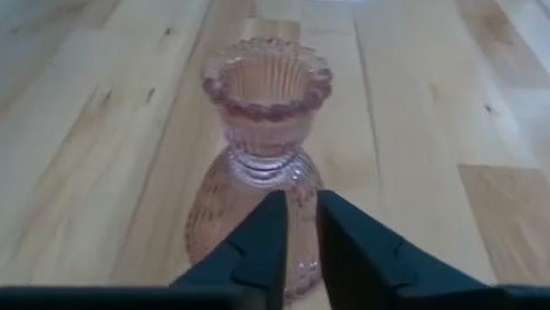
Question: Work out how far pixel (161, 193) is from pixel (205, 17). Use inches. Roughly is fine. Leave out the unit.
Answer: 7

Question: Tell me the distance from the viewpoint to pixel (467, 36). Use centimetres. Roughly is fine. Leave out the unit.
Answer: 31

